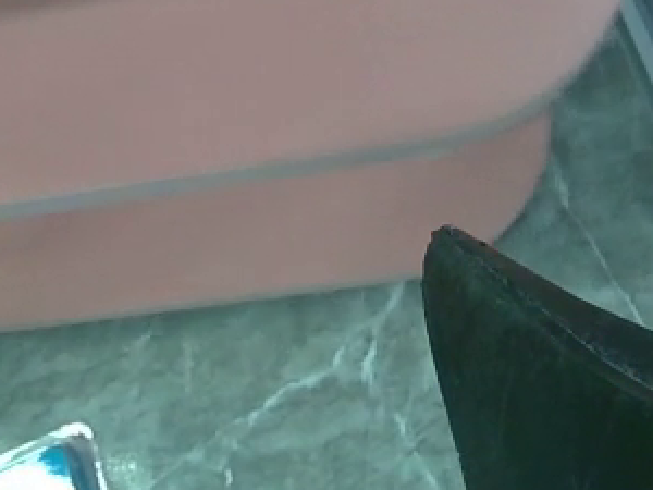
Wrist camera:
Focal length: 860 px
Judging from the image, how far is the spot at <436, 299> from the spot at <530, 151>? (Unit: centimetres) 33.2
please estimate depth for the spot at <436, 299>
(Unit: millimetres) 146
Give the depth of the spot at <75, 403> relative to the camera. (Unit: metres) 0.459
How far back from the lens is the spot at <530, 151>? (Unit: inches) 18.2
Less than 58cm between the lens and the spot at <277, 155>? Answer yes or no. Yes
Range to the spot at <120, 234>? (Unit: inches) 18.1
